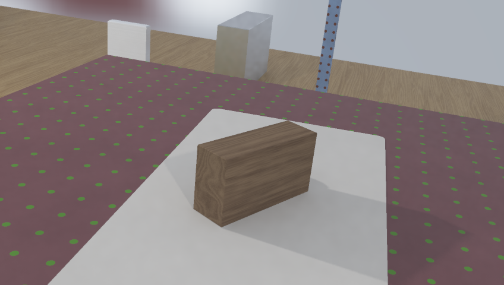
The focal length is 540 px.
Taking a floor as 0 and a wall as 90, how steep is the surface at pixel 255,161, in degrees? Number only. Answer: 90
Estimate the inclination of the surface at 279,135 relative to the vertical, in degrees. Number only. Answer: 90
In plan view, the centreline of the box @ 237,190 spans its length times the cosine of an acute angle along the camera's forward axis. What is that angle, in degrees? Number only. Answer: 43
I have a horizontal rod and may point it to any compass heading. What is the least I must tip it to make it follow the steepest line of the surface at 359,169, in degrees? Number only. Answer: 0
